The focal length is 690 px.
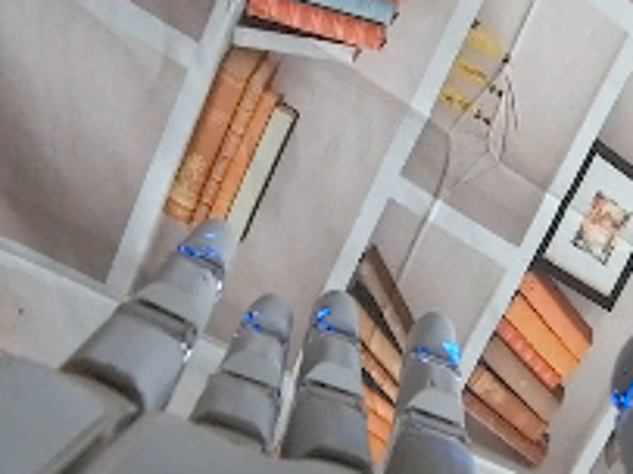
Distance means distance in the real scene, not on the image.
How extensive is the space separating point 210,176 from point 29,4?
6.01 inches

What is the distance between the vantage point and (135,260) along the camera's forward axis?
533 millimetres

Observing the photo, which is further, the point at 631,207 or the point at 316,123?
the point at 631,207

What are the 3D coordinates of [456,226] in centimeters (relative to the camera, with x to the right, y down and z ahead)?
(11.8, -0.7, 57.0)

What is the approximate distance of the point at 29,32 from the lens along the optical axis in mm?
491

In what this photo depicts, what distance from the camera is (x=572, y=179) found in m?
0.576

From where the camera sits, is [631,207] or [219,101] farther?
[631,207]

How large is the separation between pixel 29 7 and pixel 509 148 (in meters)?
0.360

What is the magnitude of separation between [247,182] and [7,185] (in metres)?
0.165

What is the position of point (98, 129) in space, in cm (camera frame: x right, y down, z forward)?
(-15.0, -6.7, 50.9)

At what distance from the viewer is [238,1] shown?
0.507 metres

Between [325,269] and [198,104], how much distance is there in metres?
0.151

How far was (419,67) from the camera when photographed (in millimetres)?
536

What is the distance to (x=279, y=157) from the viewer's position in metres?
0.535

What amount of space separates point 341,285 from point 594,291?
0.232 metres

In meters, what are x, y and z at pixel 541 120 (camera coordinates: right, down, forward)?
(0.184, -0.086, 0.559)

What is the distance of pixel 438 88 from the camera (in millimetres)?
542

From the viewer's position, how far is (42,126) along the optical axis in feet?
1.650

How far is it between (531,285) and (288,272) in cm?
21.4

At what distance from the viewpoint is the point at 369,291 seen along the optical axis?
570mm
